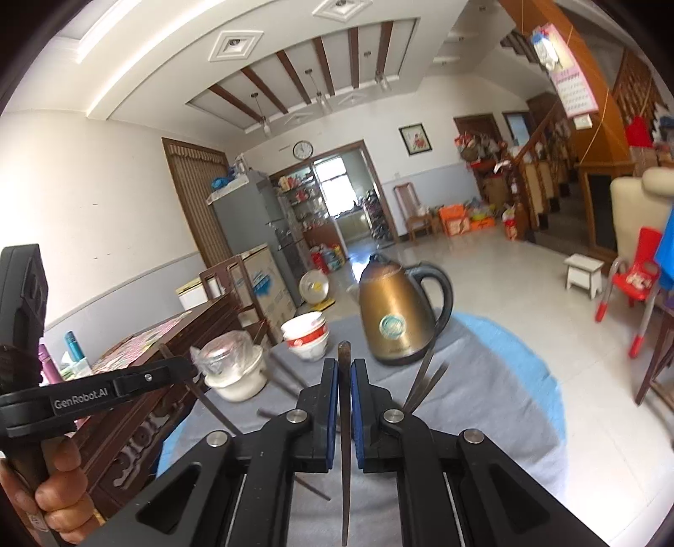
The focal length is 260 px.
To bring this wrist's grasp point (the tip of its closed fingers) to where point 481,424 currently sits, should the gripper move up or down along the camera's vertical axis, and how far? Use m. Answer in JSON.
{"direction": "down", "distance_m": 0.158}

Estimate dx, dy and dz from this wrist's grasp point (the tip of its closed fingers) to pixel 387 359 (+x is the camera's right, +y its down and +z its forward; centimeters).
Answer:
(9.9, 9.7, 41.0)

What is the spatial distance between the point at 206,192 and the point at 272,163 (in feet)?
6.186

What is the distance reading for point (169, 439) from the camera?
1.647 ft

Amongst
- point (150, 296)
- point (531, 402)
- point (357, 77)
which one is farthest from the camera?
point (357, 77)

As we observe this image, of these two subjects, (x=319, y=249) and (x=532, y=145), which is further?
(x=319, y=249)

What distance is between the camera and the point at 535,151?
2.010 meters

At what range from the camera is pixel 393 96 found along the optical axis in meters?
3.605

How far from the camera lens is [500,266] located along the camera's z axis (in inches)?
85.66

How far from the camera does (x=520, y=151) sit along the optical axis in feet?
6.694

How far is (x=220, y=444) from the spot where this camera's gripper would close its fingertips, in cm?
7.7

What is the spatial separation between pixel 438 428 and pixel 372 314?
264 millimetres

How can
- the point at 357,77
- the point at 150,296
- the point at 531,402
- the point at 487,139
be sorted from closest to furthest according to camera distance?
the point at 531,402 < the point at 150,296 < the point at 357,77 < the point at 487,139

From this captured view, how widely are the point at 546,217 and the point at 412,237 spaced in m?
2.435

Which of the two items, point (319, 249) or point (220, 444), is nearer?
point (220, 444)

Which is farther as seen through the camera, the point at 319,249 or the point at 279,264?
the point at 319,249

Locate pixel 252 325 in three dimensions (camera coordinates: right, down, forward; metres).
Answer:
(-0.619, 0.197, 1.722)

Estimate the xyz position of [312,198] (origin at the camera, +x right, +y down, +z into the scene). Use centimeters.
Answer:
(-53.2, -181.6, 452.7)

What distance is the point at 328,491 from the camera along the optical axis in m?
0.304

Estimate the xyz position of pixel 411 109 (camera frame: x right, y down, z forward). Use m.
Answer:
(1.282, -3.418, 3.670)

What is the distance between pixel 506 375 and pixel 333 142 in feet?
15.409

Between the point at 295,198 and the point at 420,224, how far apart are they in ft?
7.571

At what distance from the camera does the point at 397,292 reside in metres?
0.502

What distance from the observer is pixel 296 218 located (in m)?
4.537

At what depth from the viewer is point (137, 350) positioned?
725 mm

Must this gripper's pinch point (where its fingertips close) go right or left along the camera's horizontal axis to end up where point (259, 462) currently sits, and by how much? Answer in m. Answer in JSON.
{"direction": "left", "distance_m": 0.023}

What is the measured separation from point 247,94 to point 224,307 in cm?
291.8
